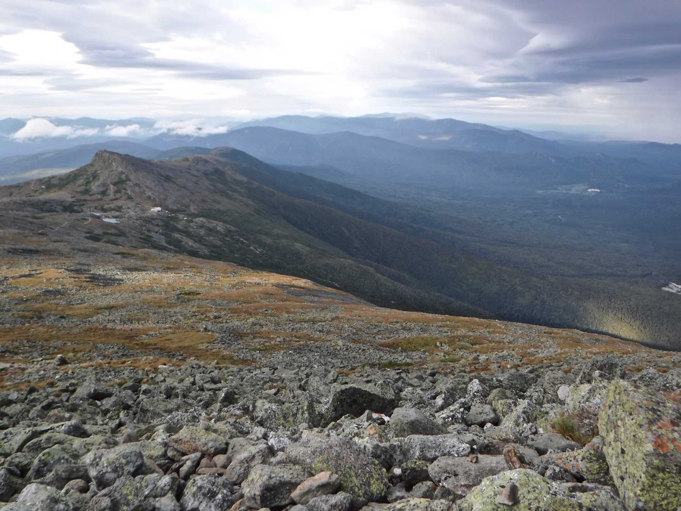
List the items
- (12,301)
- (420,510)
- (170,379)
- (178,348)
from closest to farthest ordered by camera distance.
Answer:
(420,510)
(170,379)
(178,348)
(12,301)

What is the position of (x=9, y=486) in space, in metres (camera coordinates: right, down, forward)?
(-10.07, 7.01, 12.26)

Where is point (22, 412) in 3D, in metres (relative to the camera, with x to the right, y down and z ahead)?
(-17.36, 8.55, 22.02)

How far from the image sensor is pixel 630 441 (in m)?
10.4

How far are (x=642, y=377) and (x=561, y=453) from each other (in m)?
25.8

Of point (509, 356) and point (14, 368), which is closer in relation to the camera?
point (14, 368)

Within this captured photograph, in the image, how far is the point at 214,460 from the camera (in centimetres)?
1358

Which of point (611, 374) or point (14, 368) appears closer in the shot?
point (611, 374)

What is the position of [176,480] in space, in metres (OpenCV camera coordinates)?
(-4.83, 6.62, 11.86)

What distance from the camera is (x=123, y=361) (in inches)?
1587

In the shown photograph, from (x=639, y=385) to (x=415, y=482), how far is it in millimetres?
7210

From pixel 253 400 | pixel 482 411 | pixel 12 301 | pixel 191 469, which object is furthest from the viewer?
pixel 12 301

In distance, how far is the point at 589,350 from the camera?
65.2 meters

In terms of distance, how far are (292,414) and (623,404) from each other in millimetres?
14305

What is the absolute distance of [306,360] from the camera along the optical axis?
48000 mm

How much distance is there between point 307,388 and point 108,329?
42.0m

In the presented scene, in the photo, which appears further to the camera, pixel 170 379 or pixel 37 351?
pixel 37 351

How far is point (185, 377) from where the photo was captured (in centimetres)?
3428

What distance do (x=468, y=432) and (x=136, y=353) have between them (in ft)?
134

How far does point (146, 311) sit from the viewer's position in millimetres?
70688

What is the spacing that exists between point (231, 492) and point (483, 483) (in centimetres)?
697

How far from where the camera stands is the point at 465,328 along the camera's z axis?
7906 centimetres

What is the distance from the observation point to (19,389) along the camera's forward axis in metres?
28.3
